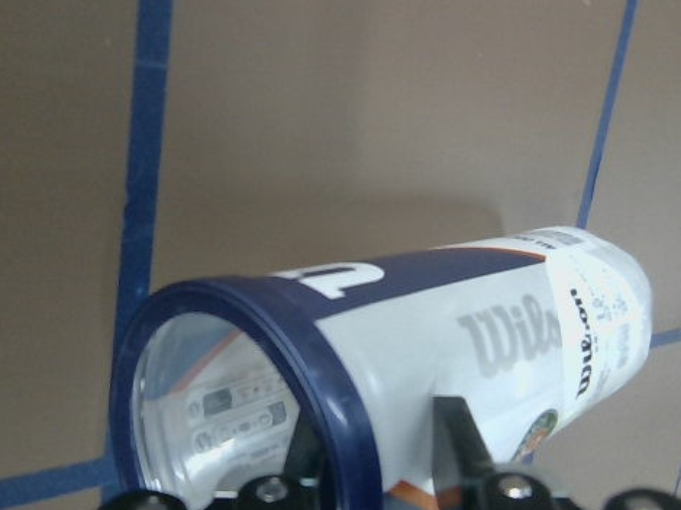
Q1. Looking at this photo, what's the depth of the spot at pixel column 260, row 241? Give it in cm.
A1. I'd estimate 22.3 cm.

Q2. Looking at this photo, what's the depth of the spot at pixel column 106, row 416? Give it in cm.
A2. I'd estimate 20.2 cm.

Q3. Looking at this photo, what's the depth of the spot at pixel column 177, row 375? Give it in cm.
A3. I'd estimate 17.8 cm.

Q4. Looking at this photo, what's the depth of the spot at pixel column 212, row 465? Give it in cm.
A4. I'd estimate 18.3 cm.

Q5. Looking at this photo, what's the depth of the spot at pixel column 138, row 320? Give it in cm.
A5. I'd estimate 16.3 cm.

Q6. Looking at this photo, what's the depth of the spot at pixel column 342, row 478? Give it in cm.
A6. I'd estimate 12.5 cm.

